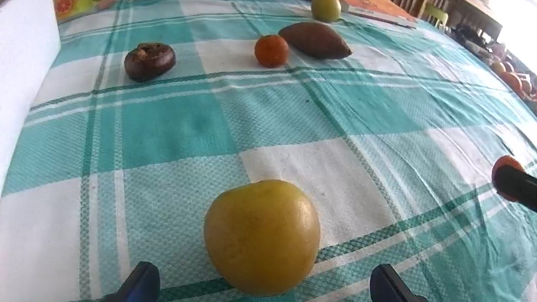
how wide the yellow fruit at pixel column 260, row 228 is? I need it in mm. 44 mm
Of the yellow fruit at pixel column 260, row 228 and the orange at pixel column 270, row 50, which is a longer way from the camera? the orange
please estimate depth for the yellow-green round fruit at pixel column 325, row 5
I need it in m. 0.360 m
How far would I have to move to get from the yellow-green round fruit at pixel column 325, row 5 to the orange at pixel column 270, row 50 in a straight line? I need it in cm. 22.0 cm
